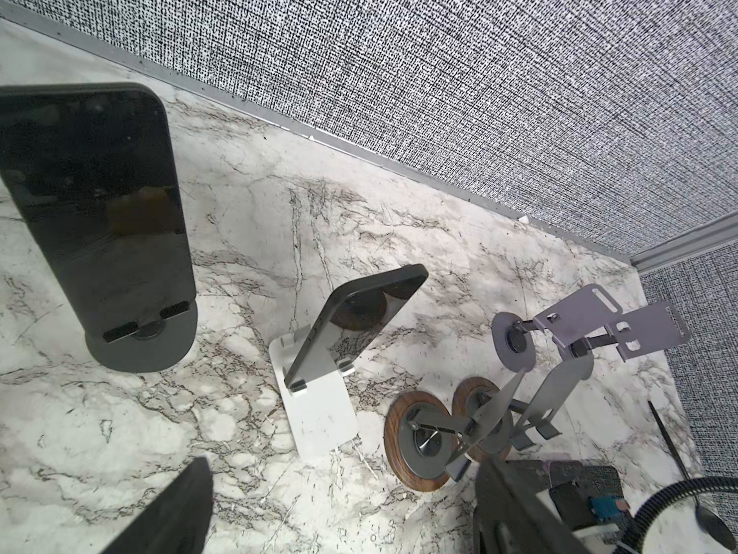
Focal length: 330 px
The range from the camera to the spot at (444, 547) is 0.338m.
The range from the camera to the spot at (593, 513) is 0.285m.
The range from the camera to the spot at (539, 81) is 0.457m.
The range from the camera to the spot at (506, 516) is 0.073m.
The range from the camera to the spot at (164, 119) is 0.164m.
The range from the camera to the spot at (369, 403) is 0.354m.
